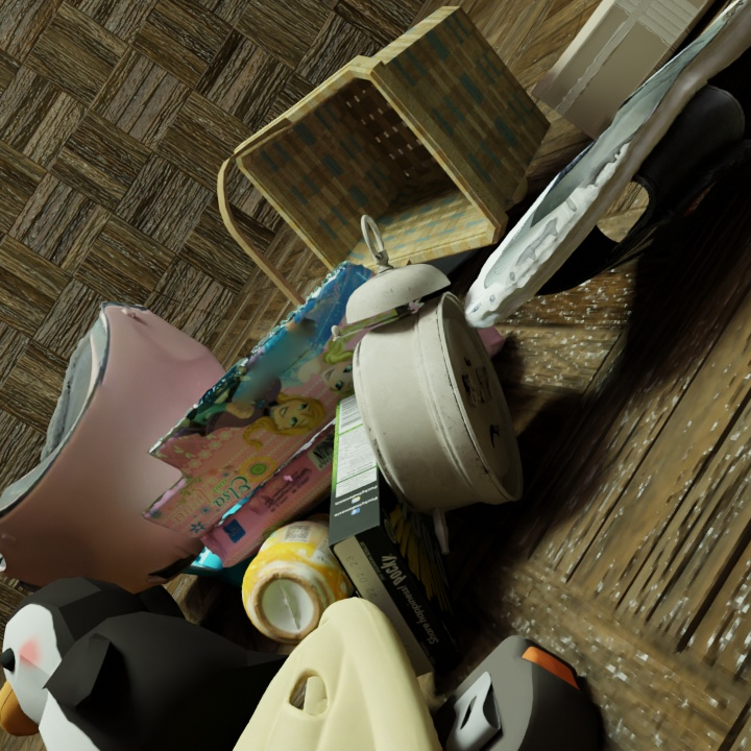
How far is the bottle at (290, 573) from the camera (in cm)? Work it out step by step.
Edges: (243, 608), (328, 529)
Physical size ≈ 7.2 cm
Size in pixels = √((328 - 243)² + (608 - 529)²) = 116 px
Focal length ≈ 960 px
Distance = focal length × physical size / size in pixels = 960 × 7.2 / 116 = 59.6 cm
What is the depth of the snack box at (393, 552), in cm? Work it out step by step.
Edges: (347, 398), (441, 673)
Physical size ≈ 14.7 cm
Size in pixels = √((441 - 347)² + (673 - 398)²) = 291 px
Distance = focal length × physical size / size in pixels = 960 × 14.7 / 291 = 48.5 cm
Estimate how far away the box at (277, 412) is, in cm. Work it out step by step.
Edges: (372, 270), (161, 527)
Physical size ≈ 20.5 cm
Size in pixels = √((372 - 161)² + (527 - 270)²) = 333 px
Distance = focal length × physical size / size in pixels = 960 × 20.5 / 333 = 59.1 cm
